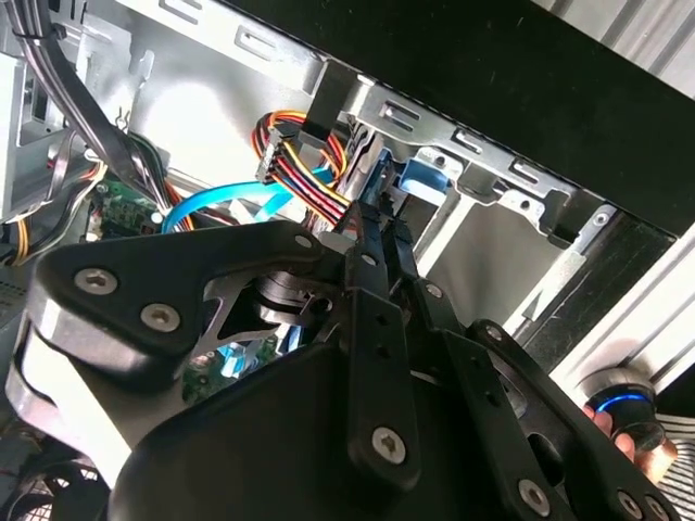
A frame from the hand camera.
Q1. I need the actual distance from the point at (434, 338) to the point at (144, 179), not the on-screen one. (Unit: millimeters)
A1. Approximately 198 millimeters.

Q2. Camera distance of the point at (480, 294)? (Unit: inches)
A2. Estimated at 9.5 inches.

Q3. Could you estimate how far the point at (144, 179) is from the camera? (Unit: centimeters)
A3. Roughly 23.7 centimeters.

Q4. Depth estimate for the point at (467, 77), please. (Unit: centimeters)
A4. Depth: 12.0 centimeters.

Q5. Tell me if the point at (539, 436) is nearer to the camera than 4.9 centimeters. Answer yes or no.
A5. no

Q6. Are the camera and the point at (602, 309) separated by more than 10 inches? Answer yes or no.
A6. no

